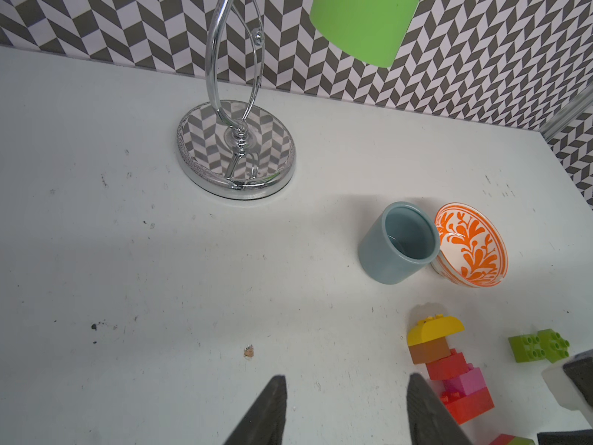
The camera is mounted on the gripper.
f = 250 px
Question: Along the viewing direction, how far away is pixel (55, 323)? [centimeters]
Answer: 23.9 centimeters or so.

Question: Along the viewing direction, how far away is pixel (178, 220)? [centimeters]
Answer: 30.3 centimeters or so.

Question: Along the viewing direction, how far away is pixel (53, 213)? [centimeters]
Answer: 28.5 centimeters or so.

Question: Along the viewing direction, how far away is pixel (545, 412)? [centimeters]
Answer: 25.9 centimeters or so.

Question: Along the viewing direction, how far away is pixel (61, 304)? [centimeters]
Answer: 24.7 centimeters or so.

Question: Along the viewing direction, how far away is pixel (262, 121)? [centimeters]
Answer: 36.8 centimeters or so.

